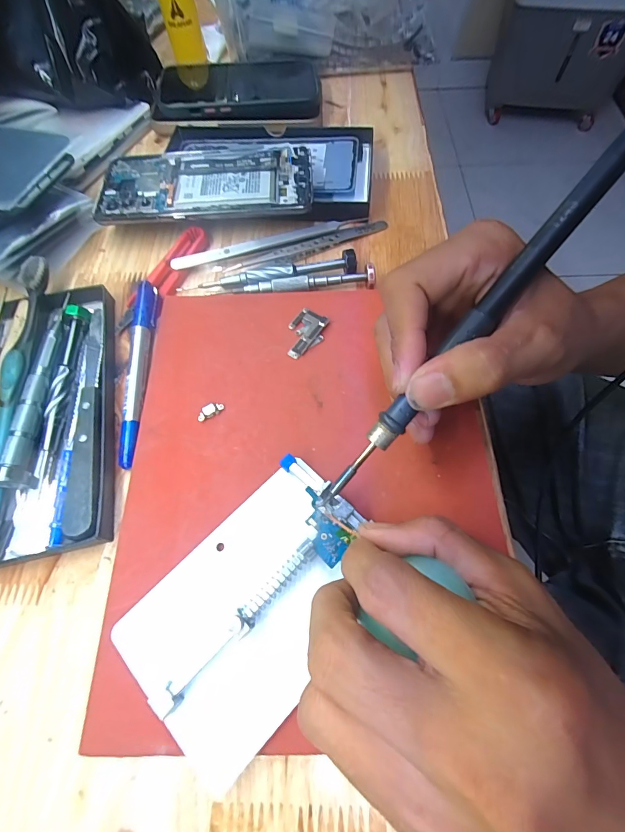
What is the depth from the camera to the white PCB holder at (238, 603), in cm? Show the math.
Edge pixels: (156, 717), (361, 515)
Actual size across the view: about 13.2 cm
Apparent size = sqrt((361 - 156)^2 + (717 - 515)^2) = 288 px
Focal length: about 370 px
Distance = focal length * actual size / apparent size = 370 * 13.2 / 288 = 17.0 cm
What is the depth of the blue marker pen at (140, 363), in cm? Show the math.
Edge pixels: (151, 283), (119, 466)
Actual size across the view: about 11.6 cm
Apparent size = sqrt((151 - 119)^2 + (466 - 283)^2) = 186 px
Distance = focal length * actual size / apparent size = 370 * 11.6 / 186 = 23.1 cm
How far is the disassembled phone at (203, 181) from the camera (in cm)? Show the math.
Edge pixels: (101, 189), (312, 181)
Actual size across the view: about 16.4 cm
Apparent size = sqrt((312 - 101)^2 + (189 - 181)^2) = 211 px
Distance = focal length * actual size / apparent size = 370 * 16.4 / 211 = 28.8 cm
